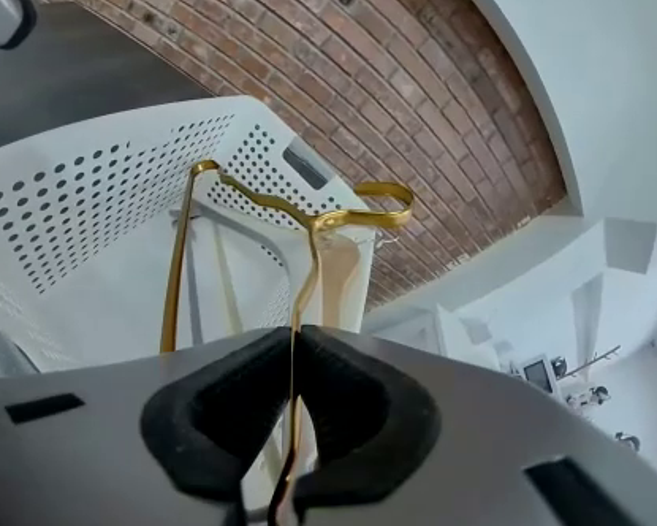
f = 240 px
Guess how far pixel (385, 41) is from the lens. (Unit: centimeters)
44.8 centimeters.
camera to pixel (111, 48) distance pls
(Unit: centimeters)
31.2 centimeters.
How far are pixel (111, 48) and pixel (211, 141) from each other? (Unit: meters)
0.573 meters.
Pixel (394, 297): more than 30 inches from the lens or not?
Yes.
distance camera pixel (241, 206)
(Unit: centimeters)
37.7 centimeters.
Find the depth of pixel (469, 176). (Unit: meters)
0.747 meters.
